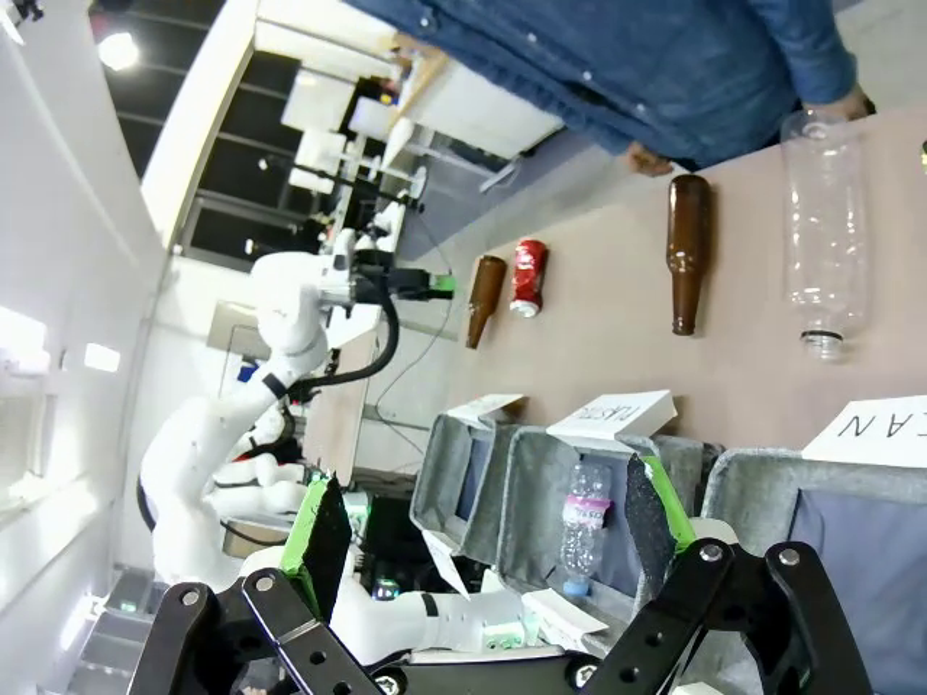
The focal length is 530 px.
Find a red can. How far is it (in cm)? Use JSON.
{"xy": [526, 304], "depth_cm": 80.1}
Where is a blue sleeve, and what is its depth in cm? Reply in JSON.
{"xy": [803, 25], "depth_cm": 31.5}
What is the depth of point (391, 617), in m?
0.852
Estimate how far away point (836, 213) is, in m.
0.372
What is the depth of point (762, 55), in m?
0.392
